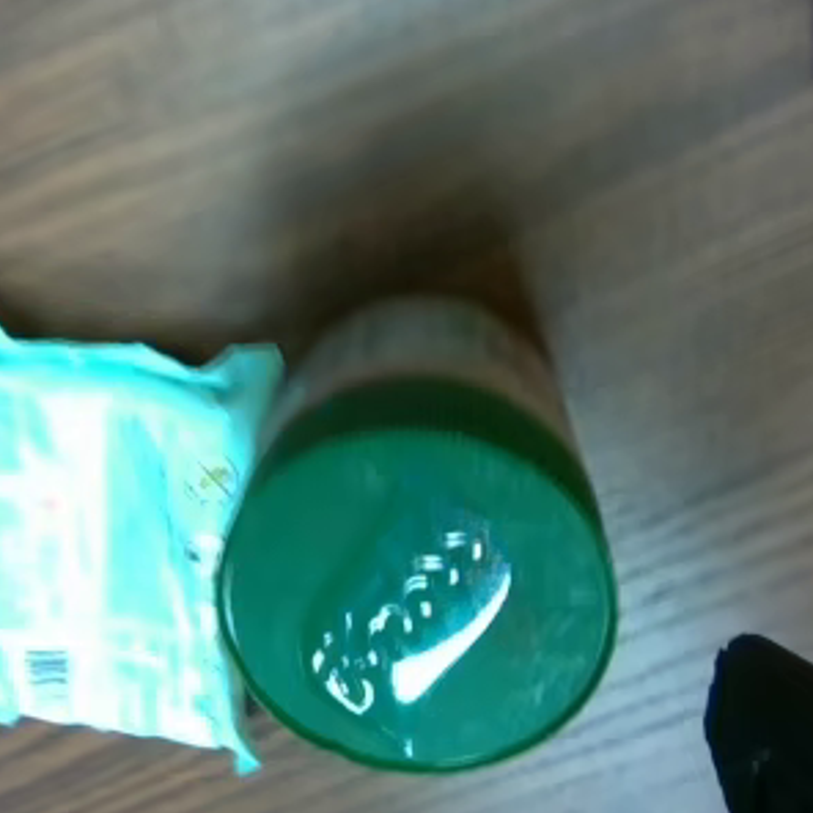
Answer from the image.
**Question:** Tell me how wide the green cap is.
(a) 2.4 inches (b) 11.3 inches (c) 4.1 inches (d) 6.8 inches
**Answer:** (a) 2.4 inches

**Question:** camera to the green cap distance pls
(a) 2.8 inches (b) 10.8 inches (c) 1.4 inches (d) 5.5 inches
**Answer:** (d) 5.5 inches

